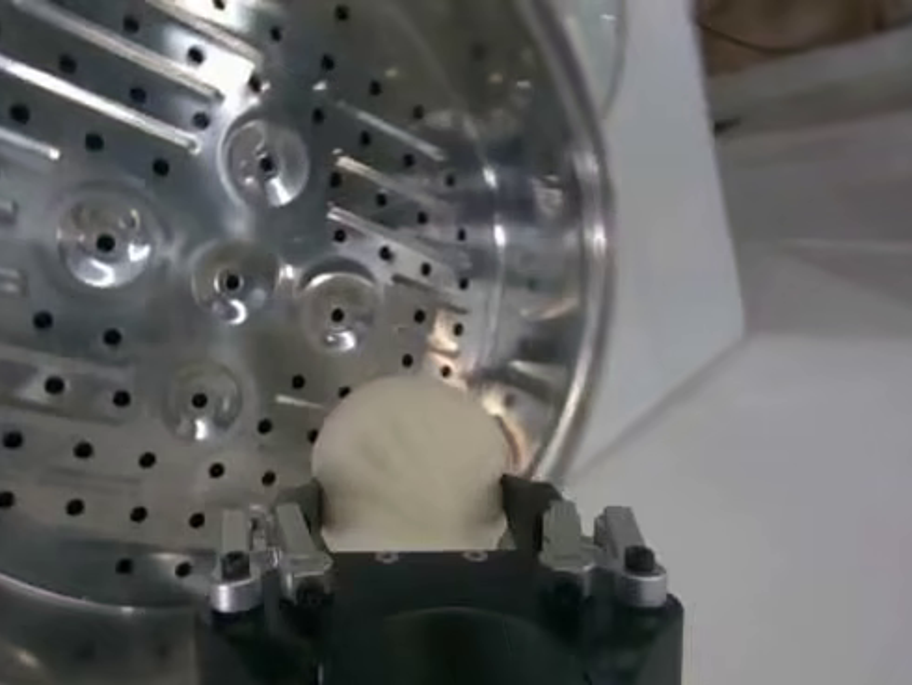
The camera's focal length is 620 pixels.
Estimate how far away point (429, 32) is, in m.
0.27
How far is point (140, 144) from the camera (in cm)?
23.2
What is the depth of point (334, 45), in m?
0.26
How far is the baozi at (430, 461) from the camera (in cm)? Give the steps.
Real size ≈ 7.5 cm
Endpoints: (311, 463), (510, 460)
Apparent size = √((510 - 311)² + (463 - 460)²) = 199 px
Distance from the camera = focal length · real size / apparent size = 620 · 7.5 / 199 = 23.4 cm
